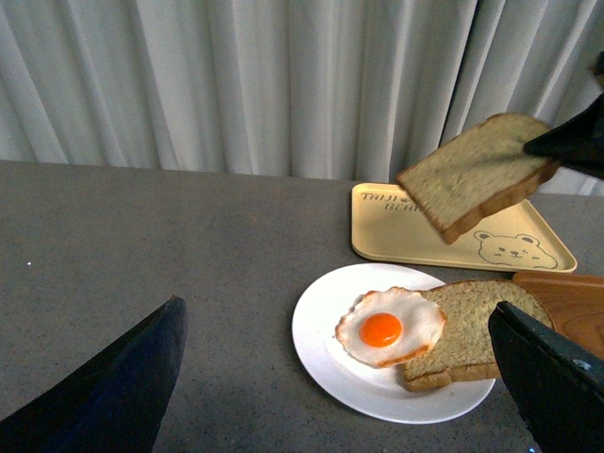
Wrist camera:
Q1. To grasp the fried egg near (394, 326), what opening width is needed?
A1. It's about 9.0 centimetres across.

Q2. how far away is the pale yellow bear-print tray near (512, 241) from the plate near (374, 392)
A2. Straight line: 37.0 centimetres.

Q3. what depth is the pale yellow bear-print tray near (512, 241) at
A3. Maybe 57.0 centimetres.

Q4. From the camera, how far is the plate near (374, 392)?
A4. Looks like 33.7 centimetres.

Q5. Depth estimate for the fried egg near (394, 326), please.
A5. 37.5 centimetres from the camera.

